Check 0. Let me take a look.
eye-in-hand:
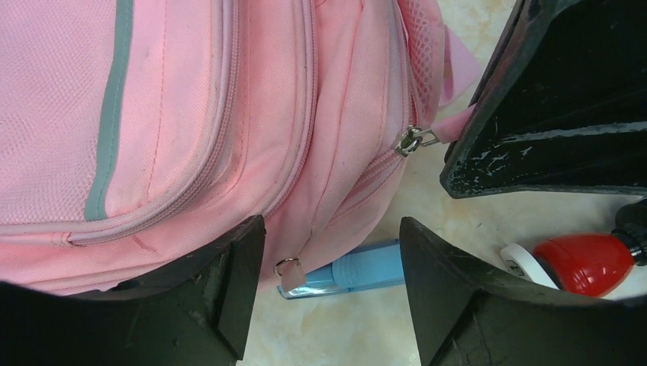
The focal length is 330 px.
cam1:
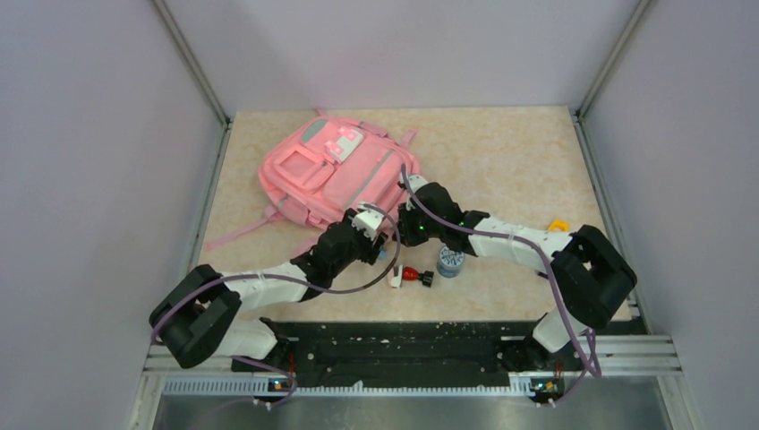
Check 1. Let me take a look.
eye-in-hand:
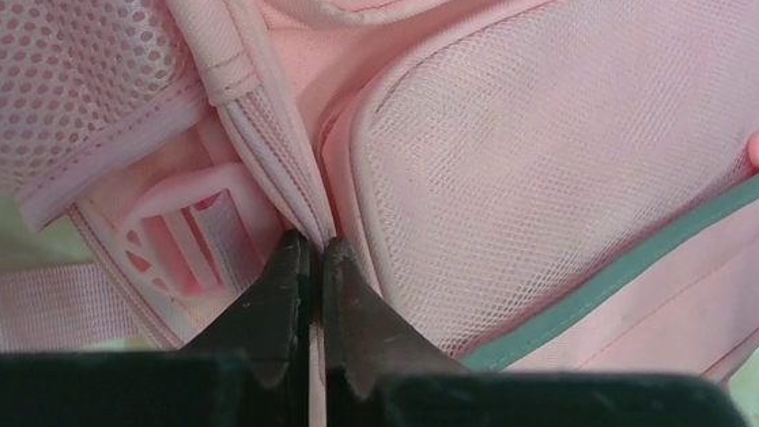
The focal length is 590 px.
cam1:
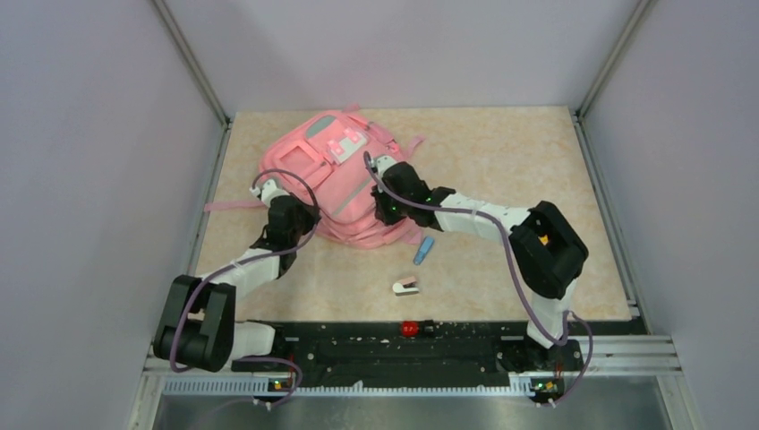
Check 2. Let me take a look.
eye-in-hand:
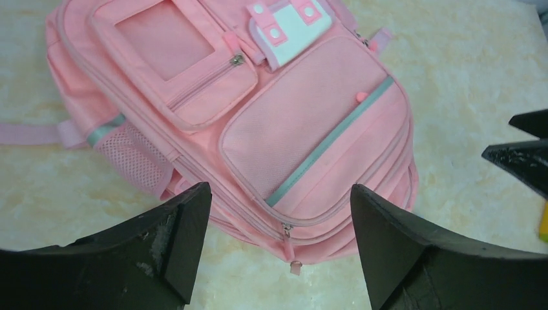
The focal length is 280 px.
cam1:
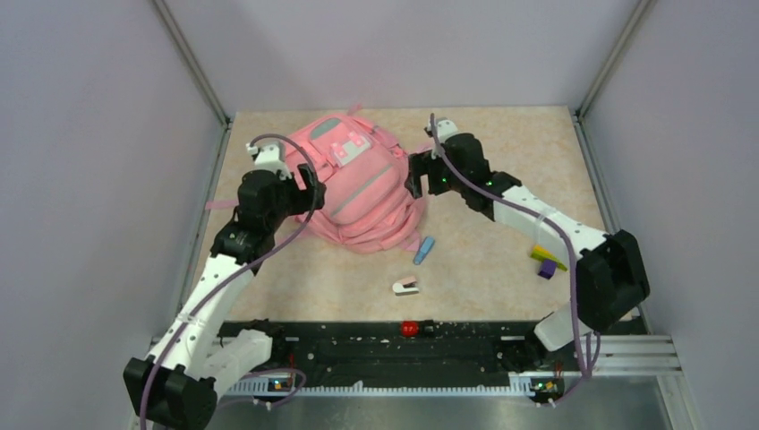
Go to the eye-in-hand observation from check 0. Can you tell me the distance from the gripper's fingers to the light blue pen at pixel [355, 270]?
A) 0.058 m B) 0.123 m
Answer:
A
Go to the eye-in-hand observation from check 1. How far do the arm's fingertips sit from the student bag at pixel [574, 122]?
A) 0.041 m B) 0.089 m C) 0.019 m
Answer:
B
